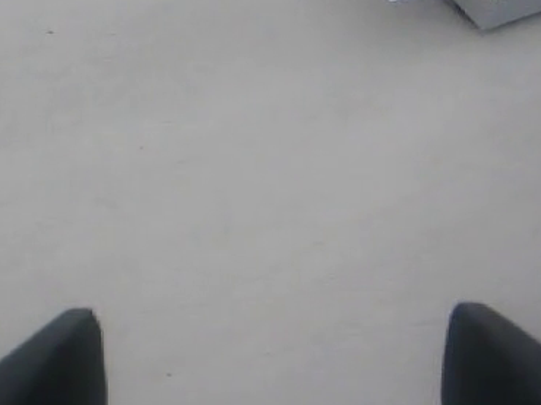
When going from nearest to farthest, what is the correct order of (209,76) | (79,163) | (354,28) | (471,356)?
(471,356)
(79,163)
(209,76)
(354,28)

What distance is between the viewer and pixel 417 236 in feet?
1.351

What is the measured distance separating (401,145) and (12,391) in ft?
1.259

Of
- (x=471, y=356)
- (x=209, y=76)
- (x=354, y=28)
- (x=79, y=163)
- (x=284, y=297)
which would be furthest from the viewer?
(x=354, y=28)

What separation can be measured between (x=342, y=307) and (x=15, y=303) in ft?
0.564

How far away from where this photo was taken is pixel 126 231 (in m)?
0.395

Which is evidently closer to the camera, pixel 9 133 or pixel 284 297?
pixel 284 297

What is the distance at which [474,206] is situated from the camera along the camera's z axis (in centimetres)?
42.8

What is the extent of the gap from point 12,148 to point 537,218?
0.316 metres

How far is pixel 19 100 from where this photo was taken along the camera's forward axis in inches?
17.17

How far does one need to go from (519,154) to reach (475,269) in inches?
3.77

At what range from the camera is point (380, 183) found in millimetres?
429

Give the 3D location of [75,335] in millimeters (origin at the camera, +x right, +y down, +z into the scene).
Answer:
(-28, 19, 102)

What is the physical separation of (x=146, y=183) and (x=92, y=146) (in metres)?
0.042

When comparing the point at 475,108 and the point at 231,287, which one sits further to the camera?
the point at 475,108

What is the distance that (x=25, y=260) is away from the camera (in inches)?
14.93

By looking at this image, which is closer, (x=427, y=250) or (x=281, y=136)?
(x=427, y=250)

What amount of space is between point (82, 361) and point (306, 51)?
0.403 meters

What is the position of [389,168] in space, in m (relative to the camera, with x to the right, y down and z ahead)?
(0.074, -0.021, 0.436)

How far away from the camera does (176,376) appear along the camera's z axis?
1.159 feet

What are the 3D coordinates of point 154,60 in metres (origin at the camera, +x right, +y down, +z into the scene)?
(-0.077, -0.094, 0.465)

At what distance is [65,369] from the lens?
9.6 centimetres

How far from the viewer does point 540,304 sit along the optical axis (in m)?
0.396
